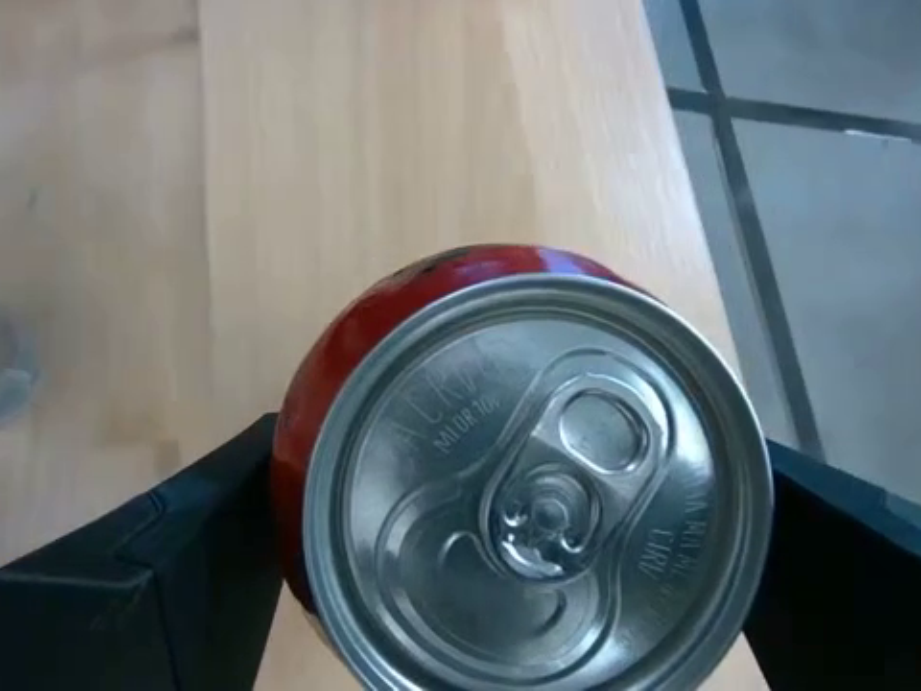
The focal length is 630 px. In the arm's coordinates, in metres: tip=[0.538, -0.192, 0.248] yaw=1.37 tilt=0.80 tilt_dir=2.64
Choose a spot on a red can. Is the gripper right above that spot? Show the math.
Red can: pixel (501, 471)
Where the gripper would land: (512, 444)
Error right in the picture ≈ -0.013 m
Error up in the picture ≈ -0.011 m
Picture right, in the arm's axes = (cos(yaw), sin(yaw)) = (cos(1.37), sin(1.37)) = (0.199, 0.980)
Picture up, in the arm's axes = (-sin(yaw), cos(yaw)) = (-0.980, 0.199)
Move = error right · picture right + error up · picture up = -0.013 · (0.199, 0.980) + (-0.011) · (-0.980, 0.199) = (0.008, -0.015) m
New position = tip + move = (0.538, -0.192) + (0.008, -0.015) = (0.546, -0.207) m
Length of the move = √(0.008² + (-0.015)²) = 0.017 m
Lined up (within 0.02 m)? 0.017 < 0.02, so yes
